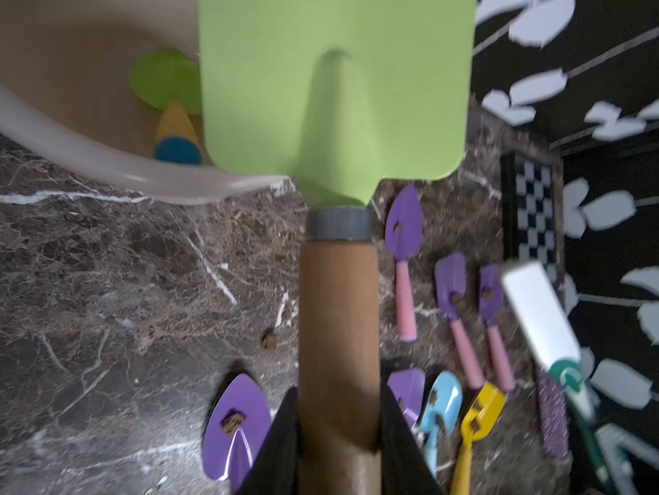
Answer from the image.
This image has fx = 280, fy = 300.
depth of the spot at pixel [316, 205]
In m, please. Around 0.079 m.
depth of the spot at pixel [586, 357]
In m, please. Around 0.650 m.
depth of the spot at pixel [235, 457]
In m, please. Around 0.300 m.
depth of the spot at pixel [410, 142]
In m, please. Around 0.077 m.
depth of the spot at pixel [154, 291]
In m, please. Around 0.278 m.
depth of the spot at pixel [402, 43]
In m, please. Around 0.072 m.
